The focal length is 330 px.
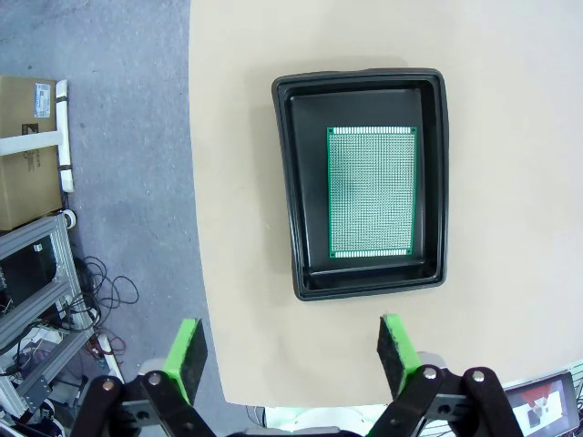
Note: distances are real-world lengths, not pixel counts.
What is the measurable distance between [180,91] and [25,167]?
2.307 ft

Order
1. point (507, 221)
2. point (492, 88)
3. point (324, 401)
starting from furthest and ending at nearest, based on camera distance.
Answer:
point (324, 401)
point (507, 221)
point (492, 88)

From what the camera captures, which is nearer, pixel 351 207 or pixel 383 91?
pixel 383 91

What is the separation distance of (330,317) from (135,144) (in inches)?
43.75

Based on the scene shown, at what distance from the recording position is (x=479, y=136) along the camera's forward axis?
0.266 m

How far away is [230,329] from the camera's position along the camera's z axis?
337mm

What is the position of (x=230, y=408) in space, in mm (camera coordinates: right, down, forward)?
(-324, 978, 1514)

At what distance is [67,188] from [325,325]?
4.490 feet

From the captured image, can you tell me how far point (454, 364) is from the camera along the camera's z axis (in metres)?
0.343

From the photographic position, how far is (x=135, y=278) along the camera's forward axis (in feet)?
4.310

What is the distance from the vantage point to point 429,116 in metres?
0.250

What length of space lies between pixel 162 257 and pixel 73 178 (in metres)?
0.543

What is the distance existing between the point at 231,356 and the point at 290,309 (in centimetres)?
9.5

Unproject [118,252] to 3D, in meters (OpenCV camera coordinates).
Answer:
(-0.753, 0.131, 1.283)

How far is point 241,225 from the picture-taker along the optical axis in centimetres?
30.1

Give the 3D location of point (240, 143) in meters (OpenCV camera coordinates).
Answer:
(-0.046, -0.069, 0.279)

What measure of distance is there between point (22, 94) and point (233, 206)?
1.251 meters

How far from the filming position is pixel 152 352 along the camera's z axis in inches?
56.58

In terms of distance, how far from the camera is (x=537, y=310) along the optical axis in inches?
12.53

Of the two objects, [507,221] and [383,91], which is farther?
[507,221]

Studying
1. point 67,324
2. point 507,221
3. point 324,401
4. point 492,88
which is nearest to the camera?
point 492,88

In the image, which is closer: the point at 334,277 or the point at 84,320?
the point at 334,277

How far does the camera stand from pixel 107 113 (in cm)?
110.8
